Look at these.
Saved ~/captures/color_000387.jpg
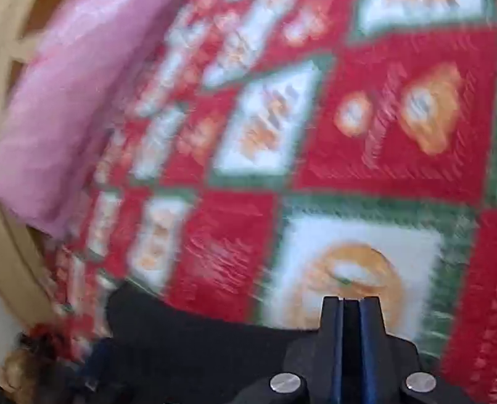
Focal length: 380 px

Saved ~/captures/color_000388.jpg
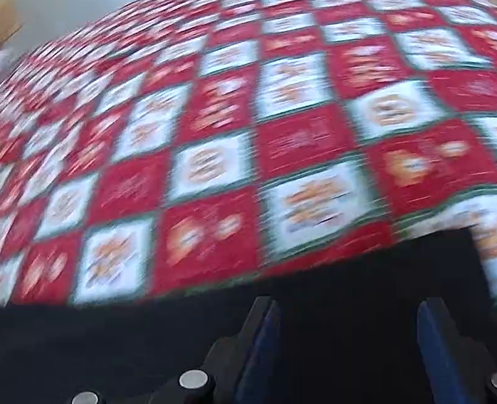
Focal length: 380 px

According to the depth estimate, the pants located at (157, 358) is 242 millimetres from the camera.
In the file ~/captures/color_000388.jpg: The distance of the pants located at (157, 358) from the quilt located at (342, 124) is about 272 millimetres.
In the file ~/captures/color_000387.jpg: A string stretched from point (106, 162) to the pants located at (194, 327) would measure 449 millimetres.
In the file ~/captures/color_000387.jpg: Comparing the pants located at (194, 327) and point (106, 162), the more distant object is point (106, 162).
